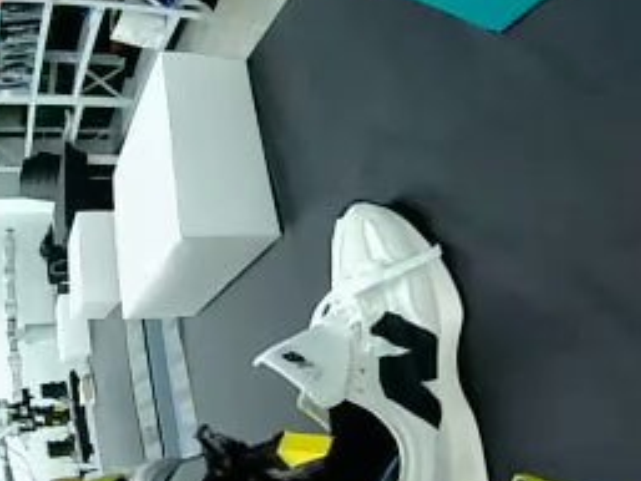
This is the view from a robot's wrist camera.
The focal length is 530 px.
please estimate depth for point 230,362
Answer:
That's 83.8 centimeters.
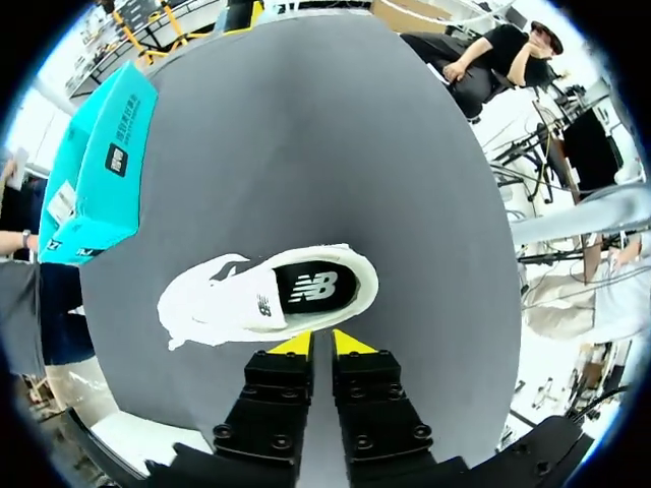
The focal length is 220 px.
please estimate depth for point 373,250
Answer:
That's 28.8 centimeters.
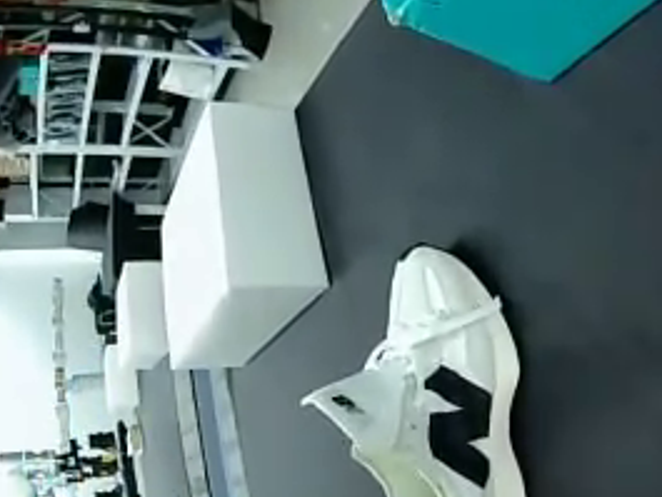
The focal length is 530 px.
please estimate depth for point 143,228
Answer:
That's 376.2 centimeters.
